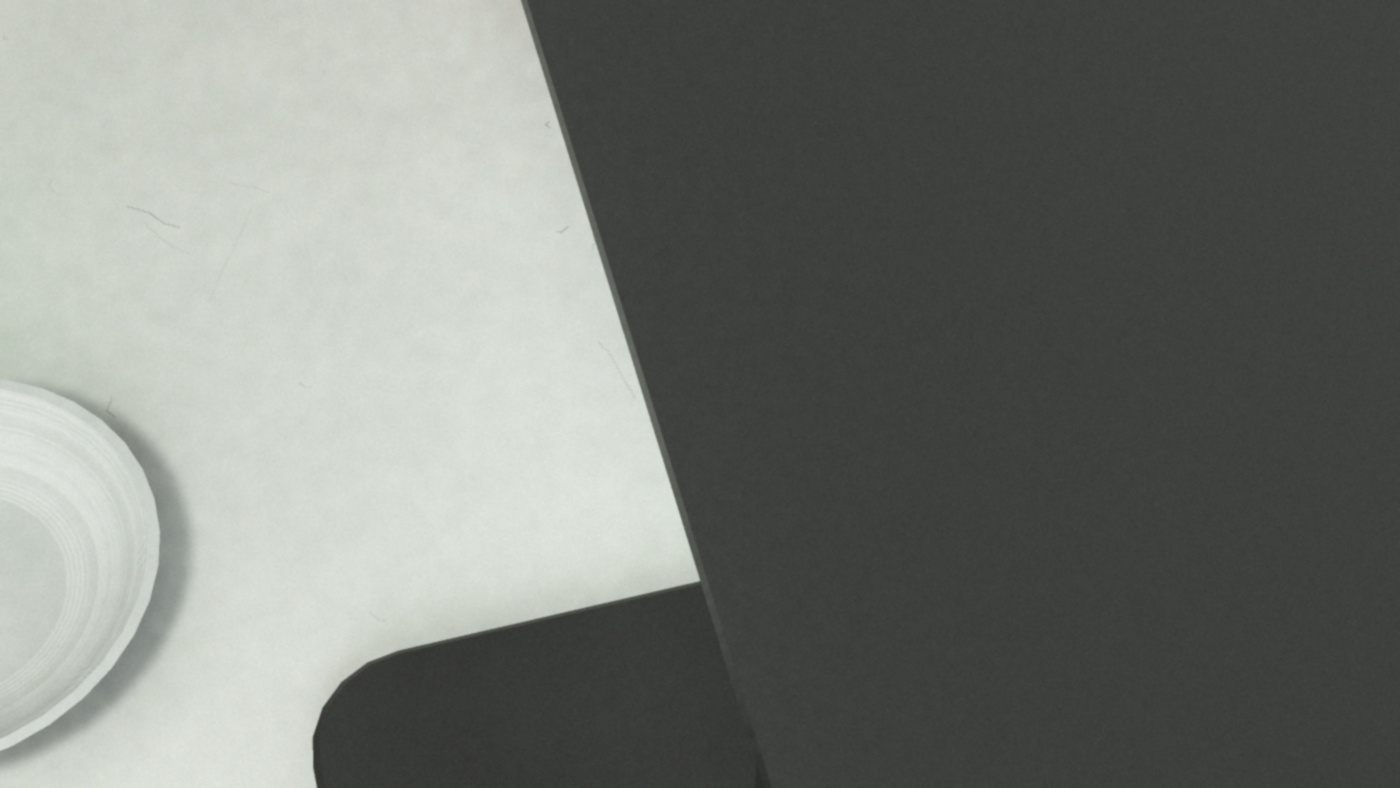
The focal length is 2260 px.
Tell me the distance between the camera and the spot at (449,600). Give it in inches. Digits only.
22.5
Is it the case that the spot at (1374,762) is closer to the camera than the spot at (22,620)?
Yes.
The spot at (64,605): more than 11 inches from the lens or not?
Yes.
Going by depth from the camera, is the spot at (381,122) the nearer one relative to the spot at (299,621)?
No.
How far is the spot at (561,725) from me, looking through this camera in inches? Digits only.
21.3
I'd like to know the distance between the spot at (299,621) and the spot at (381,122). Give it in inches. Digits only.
6.5
